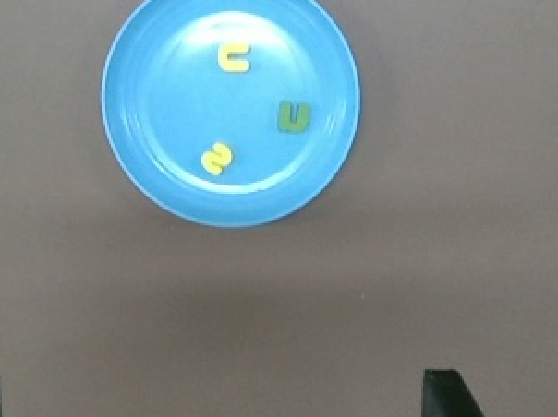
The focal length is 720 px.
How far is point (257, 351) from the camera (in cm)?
58.8
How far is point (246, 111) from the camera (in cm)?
56.5
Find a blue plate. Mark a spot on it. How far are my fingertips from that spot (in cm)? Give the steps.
Where the fingertips would meet: pixel (213, 385), depth ≈ 16.4 cm
Blue plate: pixel (152, 63), depth ≈ 56.1 cm
Forward = object depth - fingertip depth = 56.1 - 16.4 = 39.7 cm
Right of the fingertips ≈ -7.3 cm
Down from the fingertips ≈ -10.3 cm
Straight-line distance = √(forward² + right² + down²) = √(39.7² + (-7.3)² + (-10.3)²) = 41.7 cm
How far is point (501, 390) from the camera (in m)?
0.586
